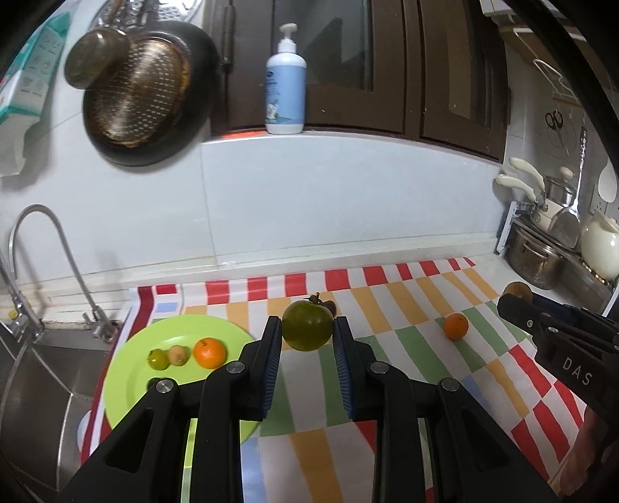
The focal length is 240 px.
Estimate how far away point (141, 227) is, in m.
0.320
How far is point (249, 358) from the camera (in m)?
0.083
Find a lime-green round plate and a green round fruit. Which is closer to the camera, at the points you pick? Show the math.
Lime-green round plate: pixel (130, 372), depth ~ 22.4 cm
Green round fruit: pixel (306, 320), depth ~ 11.7 cm
Compare the depths: 11.7 < 22.4
Closer to the camera: green round fruit
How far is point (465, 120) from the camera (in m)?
0.402
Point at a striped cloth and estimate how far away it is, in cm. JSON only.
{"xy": [306, 453], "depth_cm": 18.0}
